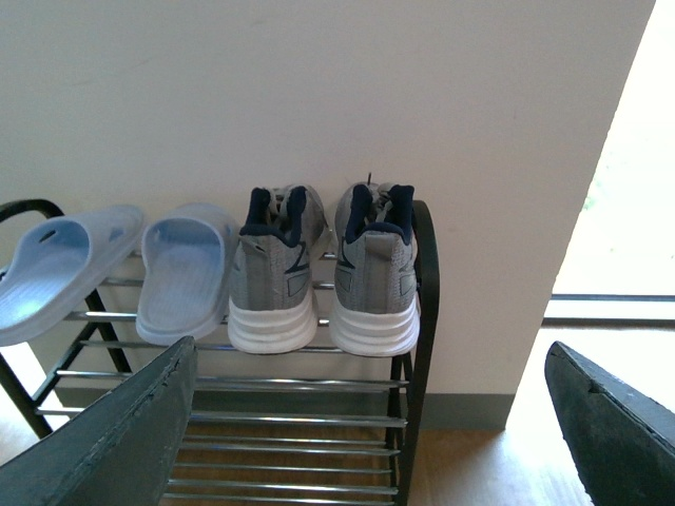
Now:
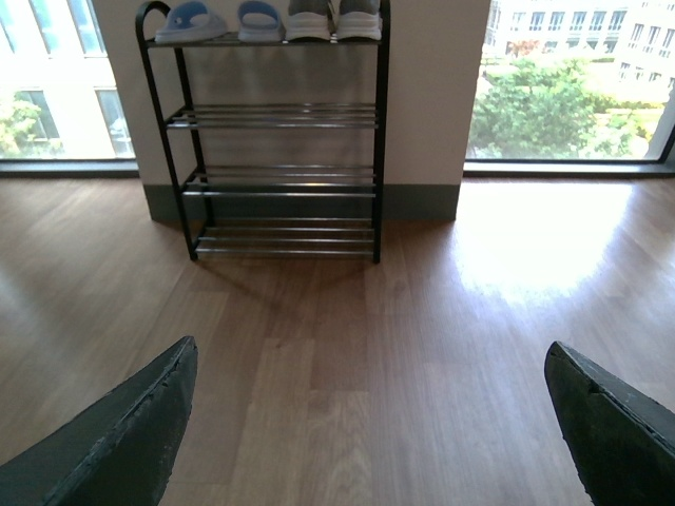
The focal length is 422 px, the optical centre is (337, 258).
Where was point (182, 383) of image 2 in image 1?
on the gripper
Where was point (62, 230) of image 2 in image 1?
hidden
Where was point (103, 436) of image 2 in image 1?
on the gripper
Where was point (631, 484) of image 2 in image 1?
on the gripper
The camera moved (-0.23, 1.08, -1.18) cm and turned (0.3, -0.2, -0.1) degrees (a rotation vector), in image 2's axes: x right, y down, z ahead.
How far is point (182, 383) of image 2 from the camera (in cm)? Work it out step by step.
Match in image 1: it moves with the camera, so can't triangulate
Estimated depth ~ 8.9 cm
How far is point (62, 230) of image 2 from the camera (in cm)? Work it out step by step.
Match in image 1: hidden, so can't triangulate
Estimated depth ~ 121.2 cm
